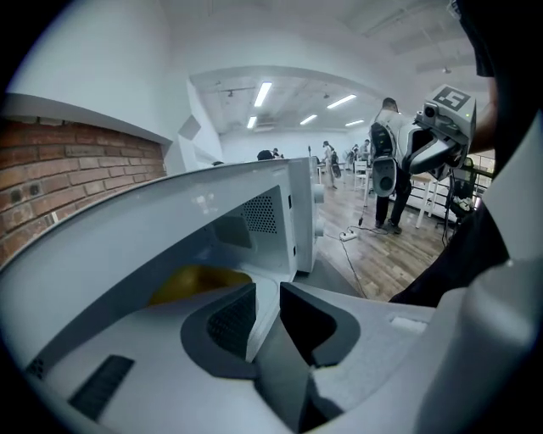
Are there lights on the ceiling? Yes, several are lit.
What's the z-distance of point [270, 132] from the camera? 13.5 ft
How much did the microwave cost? The photo can't tell that.
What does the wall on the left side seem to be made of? The lower part of the wall seems to be made of reddish brick.
